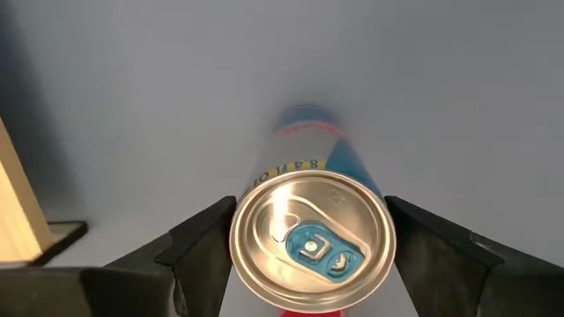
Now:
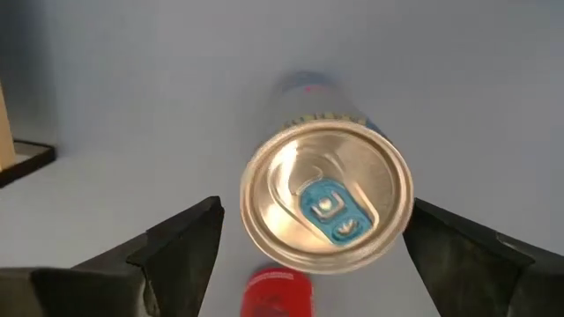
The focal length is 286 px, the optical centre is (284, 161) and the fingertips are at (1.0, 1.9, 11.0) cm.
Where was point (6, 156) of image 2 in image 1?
[43, 236]
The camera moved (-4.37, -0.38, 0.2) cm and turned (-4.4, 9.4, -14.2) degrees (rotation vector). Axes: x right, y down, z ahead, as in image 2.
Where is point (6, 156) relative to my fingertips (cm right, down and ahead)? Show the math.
In image 1: (43, 236)
Lens distortion: small
With the camera's turn undone = (43, 236) rotated by (4.4, -9.4, 14.2) degrees = (-59, 147)
Disparity in x = -59 - 6 = -65 px
Pixels from centre = -59 - 284 = -343 px
Depth = (focal length × move right - pixels from centre × move ahead) / disparity = (286 × (-4.37) - (-343) × 0.2) / (-65) = (-1249.82 - (-68.6)) / (-65) = -1181.22 / (-65) = 18.2 cm
Right of the camera ≈ -17.9 cm
Down from the camera ≈ -0.3 cm
Offset = (right, down, depth) - fingertips = (-17.9, -0.3, 18.2) - (1.0, 1.9, 11.0) = (-18.9, -2.2, 7.2) cm
Between the fingers? no
